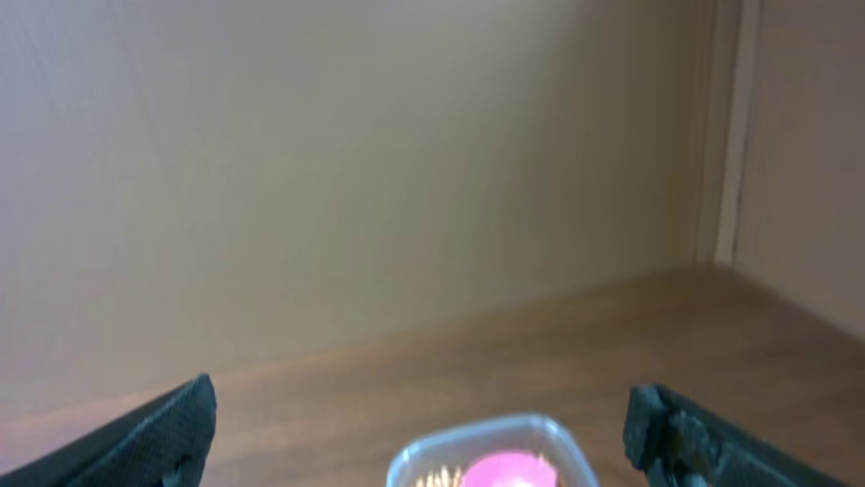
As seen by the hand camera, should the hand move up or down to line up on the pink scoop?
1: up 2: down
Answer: 2
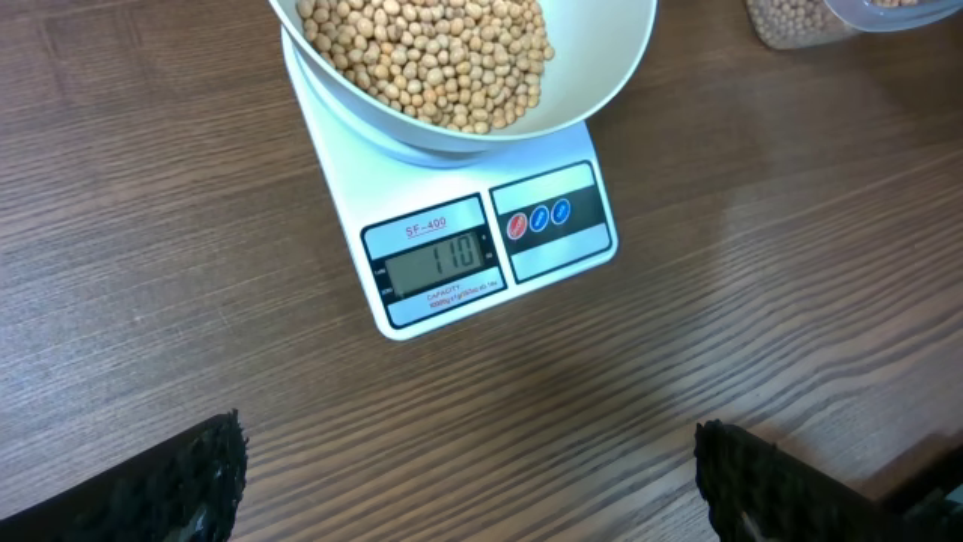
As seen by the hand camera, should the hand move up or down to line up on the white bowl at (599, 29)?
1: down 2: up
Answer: 2
